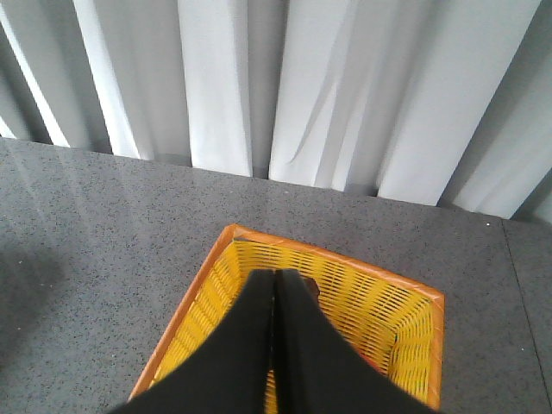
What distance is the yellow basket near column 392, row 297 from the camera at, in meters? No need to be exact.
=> The yellow basket near column 392, row 297 sits about 0.53 meters away.
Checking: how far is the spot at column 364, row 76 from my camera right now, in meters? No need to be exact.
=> About 0.54 meters.
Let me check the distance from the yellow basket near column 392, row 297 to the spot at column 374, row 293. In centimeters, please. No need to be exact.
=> roughly 2 centimeters
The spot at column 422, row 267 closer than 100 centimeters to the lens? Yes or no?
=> Yes
